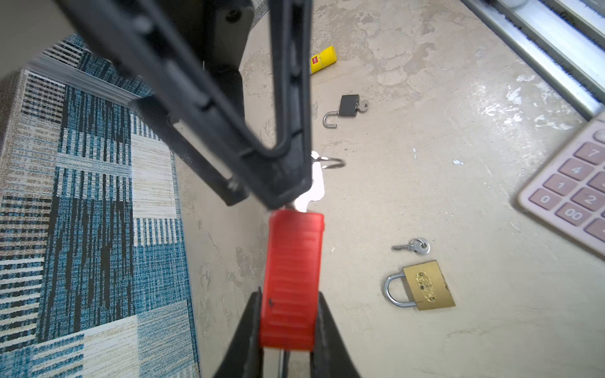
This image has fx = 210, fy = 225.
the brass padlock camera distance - 10 inches
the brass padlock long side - 3 inches
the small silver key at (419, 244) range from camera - 11 inches
